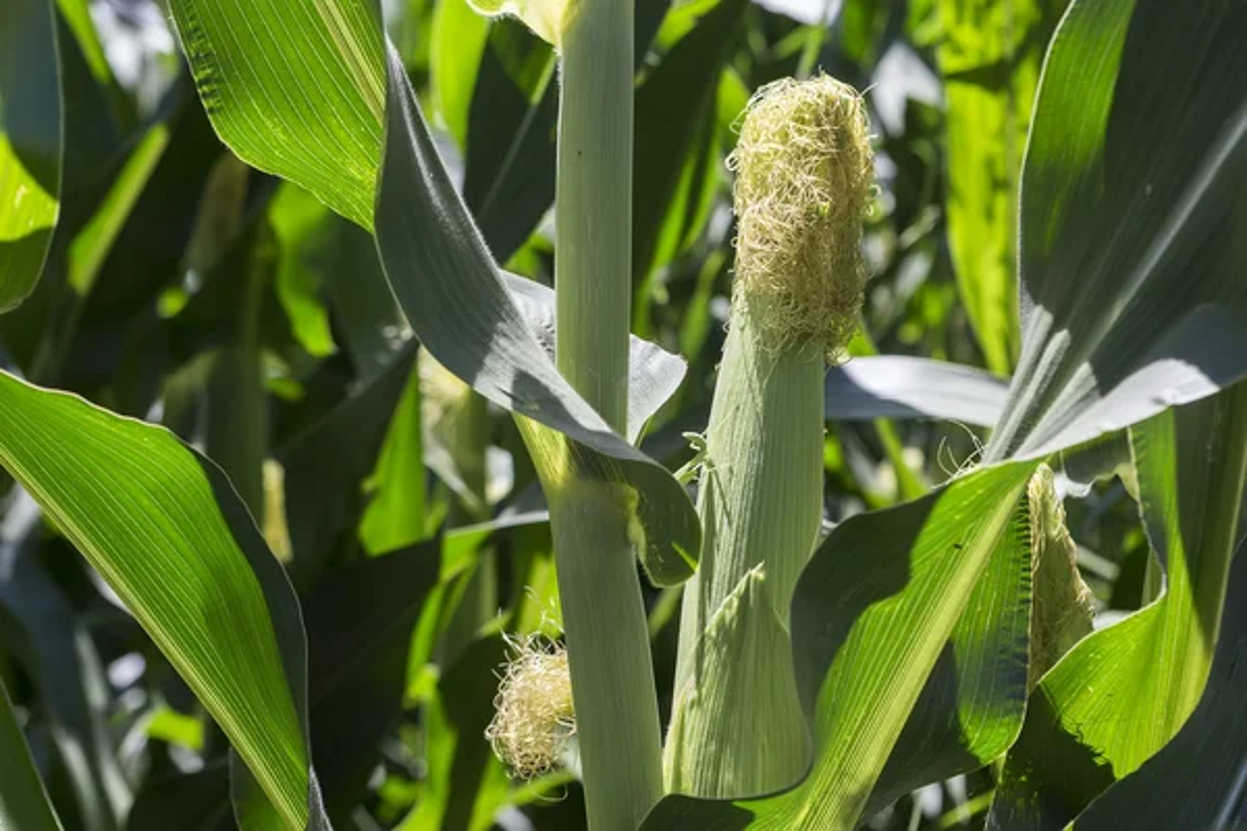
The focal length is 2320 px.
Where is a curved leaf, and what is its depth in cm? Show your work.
Location: (501, 333)
Endpoints: (389, 63), (684, 578)
Span in pixels = √((684 − 389)² + (578 − 63)²) = 594 px
Real span ≈ 19.7 cm
Distance from the camera = focal length × real span ÷ span in pixels = 2320 × 19.7 ÷ 594 = 76.9 cm
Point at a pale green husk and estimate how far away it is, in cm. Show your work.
Location: (772, 439)
Endpoints: (722, 794), (815, 77)
Span in pixels = √((815 − 722)² + (794 − 77)²) = 723 px
Real span ≈ 26.8 cm
Distance from the camera = focal length × real span ÷ span in pixels = 2320 × 26.8 ÷ 723 = 86.0 cm
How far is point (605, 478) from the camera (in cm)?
80.6
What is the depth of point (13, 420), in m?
0.837
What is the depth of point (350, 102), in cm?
86.3
